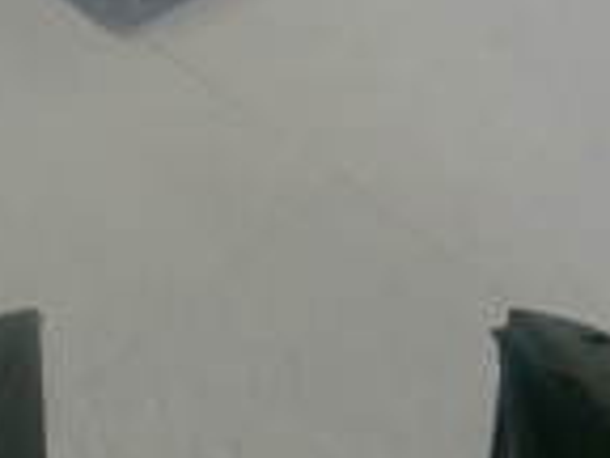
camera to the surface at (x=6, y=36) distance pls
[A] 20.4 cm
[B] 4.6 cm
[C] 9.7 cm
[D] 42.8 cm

A

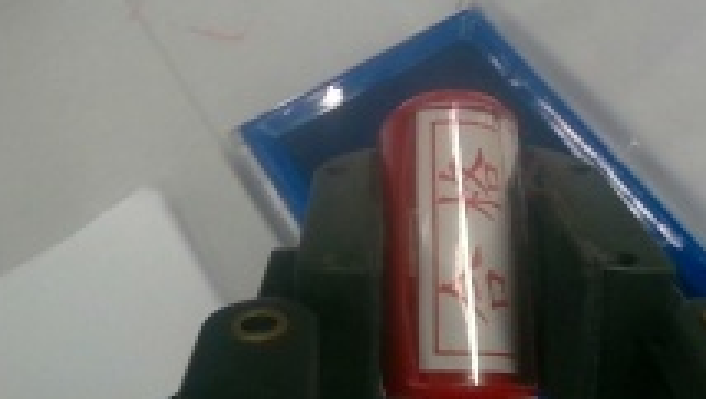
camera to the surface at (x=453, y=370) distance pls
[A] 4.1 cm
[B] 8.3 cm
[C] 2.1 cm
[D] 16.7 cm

B

